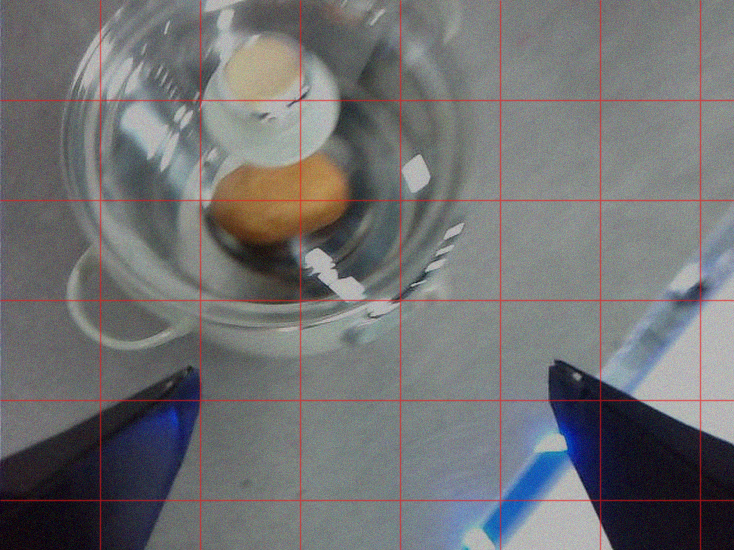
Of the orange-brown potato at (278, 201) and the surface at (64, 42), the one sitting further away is the surface at (64, 42).
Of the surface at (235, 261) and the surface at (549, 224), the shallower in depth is the surface at (235, 261).
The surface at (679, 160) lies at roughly 0.488 m from the camera.
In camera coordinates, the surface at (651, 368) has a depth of 0.443 m.
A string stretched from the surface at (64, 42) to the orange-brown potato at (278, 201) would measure 0.298 m.
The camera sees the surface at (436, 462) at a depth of 0.415 m.
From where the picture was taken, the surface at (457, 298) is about 0.446 m away.
